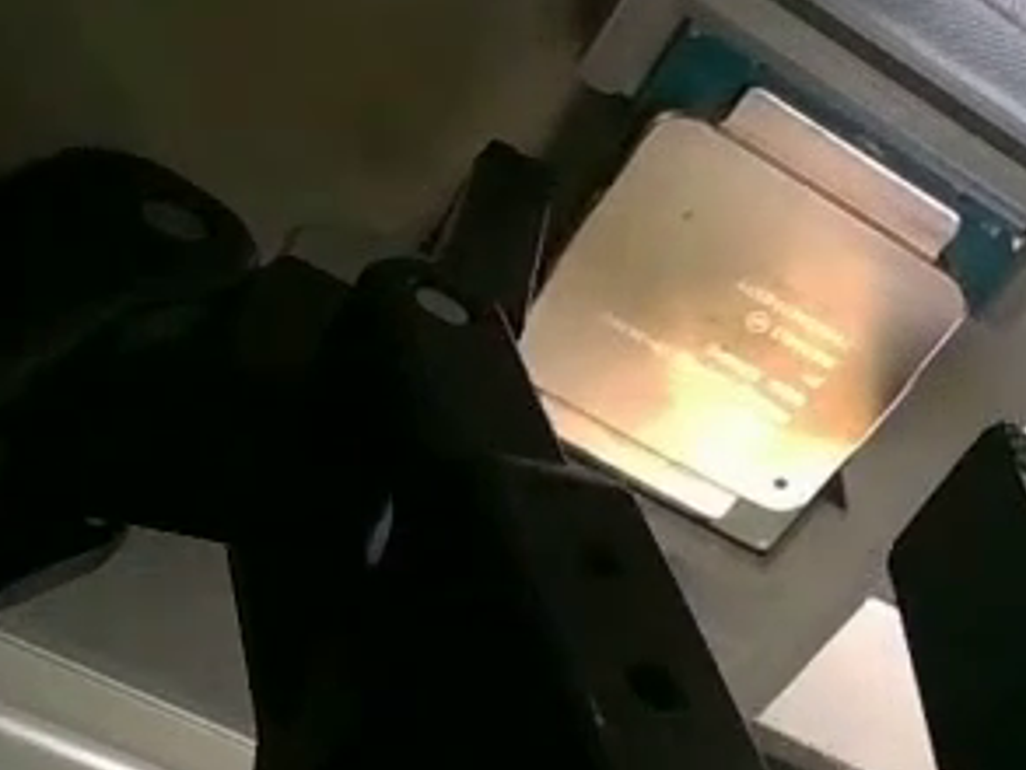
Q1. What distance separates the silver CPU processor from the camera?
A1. 15.4 cm.

